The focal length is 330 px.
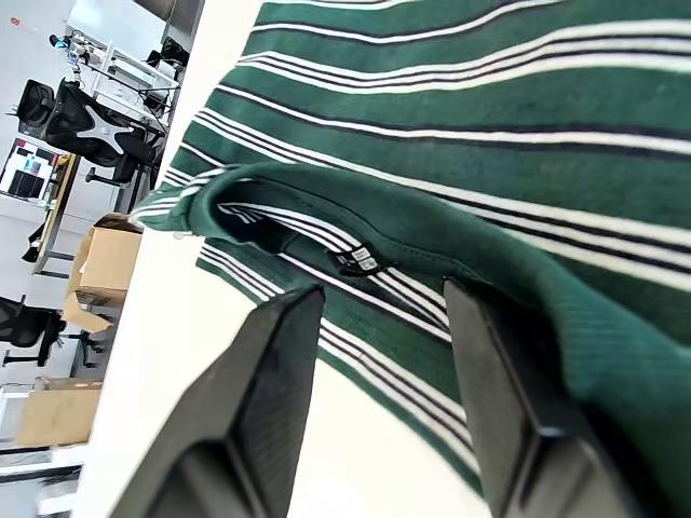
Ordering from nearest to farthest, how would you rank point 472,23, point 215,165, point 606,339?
point 606,339 → point 472,23 → point 215,165

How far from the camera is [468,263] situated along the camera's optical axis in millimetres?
93

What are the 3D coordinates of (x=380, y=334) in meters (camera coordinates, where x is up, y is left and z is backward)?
(-0.022, -0.010, -0.123)

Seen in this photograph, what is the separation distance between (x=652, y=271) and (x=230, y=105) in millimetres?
251

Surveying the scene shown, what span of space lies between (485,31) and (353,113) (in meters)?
0.063

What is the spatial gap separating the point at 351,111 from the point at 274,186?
0.181ft

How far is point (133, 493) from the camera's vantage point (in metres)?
0.046

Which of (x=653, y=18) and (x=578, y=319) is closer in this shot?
(x=578, y=319)

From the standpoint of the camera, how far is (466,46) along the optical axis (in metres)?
0.123

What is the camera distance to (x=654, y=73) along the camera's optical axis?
95mm

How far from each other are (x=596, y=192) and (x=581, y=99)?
3.3 centimetres

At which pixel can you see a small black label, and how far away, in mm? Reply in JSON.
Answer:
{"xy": [354, 261], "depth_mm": 132}

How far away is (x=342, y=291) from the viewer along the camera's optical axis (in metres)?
0.136

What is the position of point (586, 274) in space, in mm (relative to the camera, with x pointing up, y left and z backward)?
(0, -60, -86)

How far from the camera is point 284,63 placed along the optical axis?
0.691 ft

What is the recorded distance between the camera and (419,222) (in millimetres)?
101

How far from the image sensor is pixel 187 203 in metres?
0.169

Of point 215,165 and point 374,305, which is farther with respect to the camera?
point 215,165
